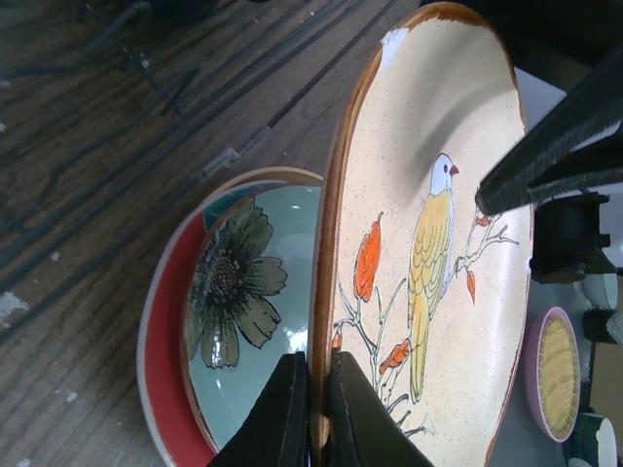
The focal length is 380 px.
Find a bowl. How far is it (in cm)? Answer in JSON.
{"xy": [550, 354], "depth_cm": 60.6}
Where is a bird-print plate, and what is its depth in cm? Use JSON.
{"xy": [422, 297], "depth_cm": 15.5}
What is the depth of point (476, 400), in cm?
19.2
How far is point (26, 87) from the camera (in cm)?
19.8
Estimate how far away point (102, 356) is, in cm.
20.9
